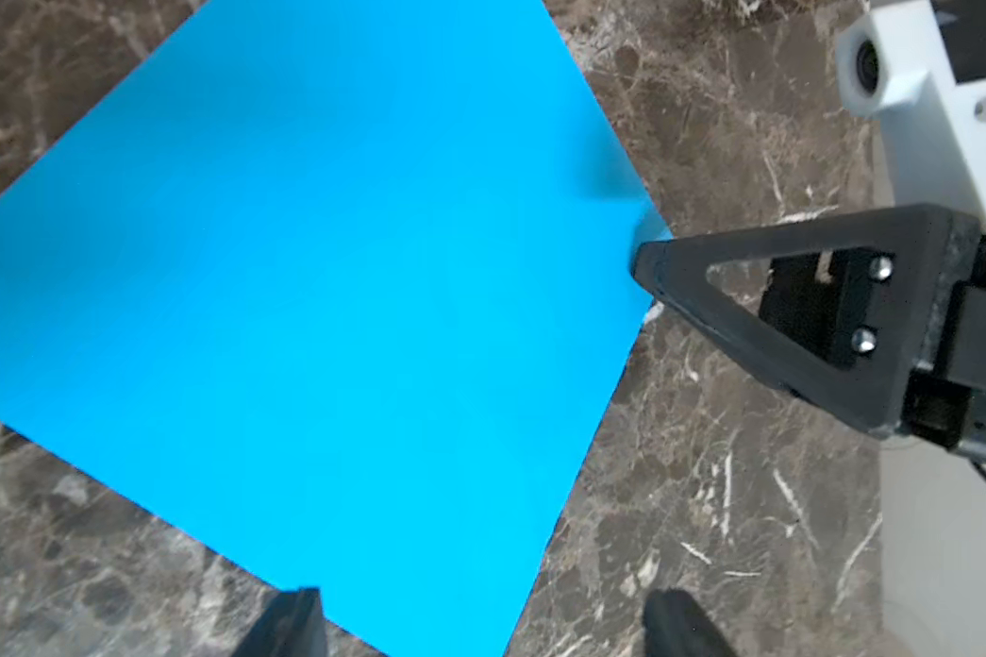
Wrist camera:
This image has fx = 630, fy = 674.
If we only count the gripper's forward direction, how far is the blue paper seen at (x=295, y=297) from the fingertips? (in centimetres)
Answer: 8 centimeters.
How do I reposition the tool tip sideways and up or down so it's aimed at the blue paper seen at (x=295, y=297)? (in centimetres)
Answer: Left: 5 centimeters, up: 1 centimeter.
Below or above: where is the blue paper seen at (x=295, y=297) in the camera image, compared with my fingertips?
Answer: In the camera image, the blue paper seen at (x=295, y=297) is above the fingertips.
